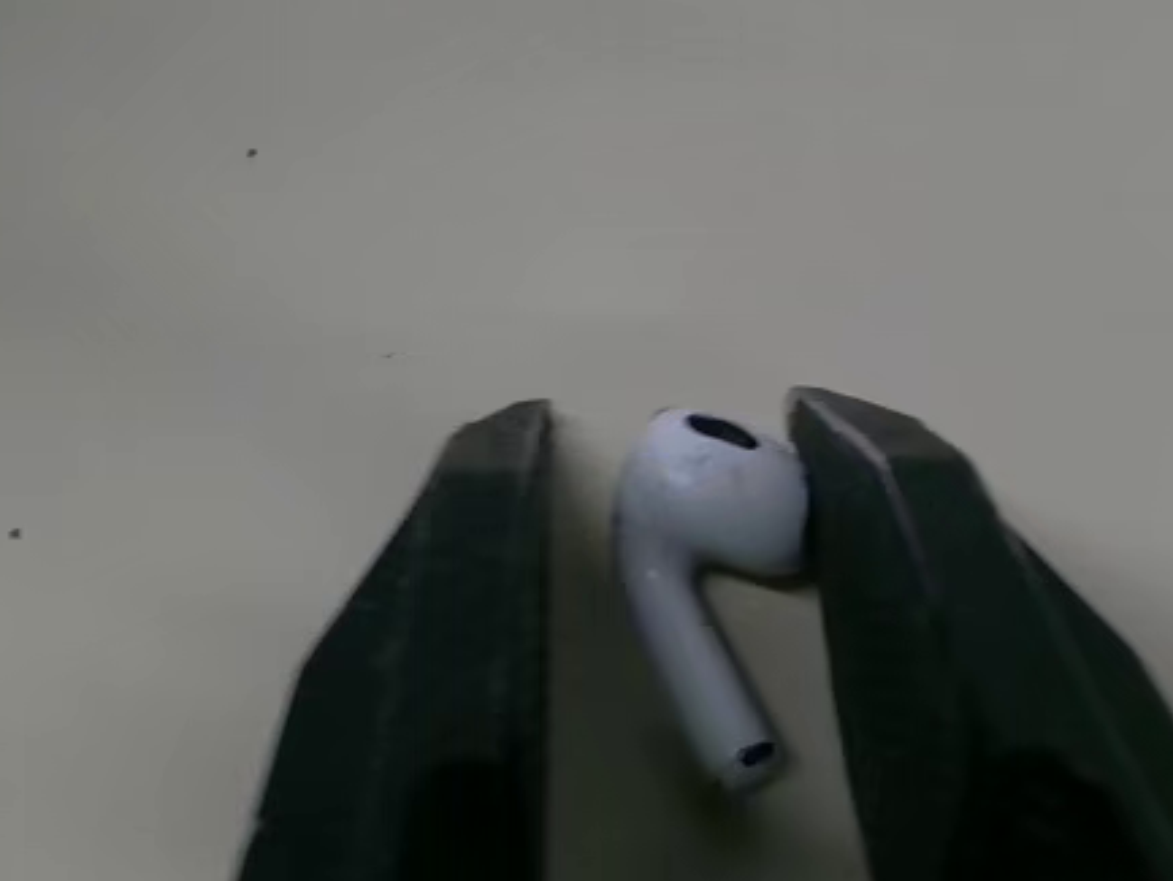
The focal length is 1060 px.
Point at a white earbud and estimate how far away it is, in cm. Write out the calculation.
Location: (708, 540)
Endpoints: (688, 738), (722, 418)
Size in pixels = √((722 - 688)² + (738 - 418)²) = 322 px
Actual size ≈ 2.8 cm
Depth = focal length · actual size / size in pixels = 1060 · 2.8 / 322 = 9.2 cm
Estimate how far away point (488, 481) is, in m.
0.075
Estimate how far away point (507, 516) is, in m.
0.072
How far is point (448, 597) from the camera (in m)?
0.067
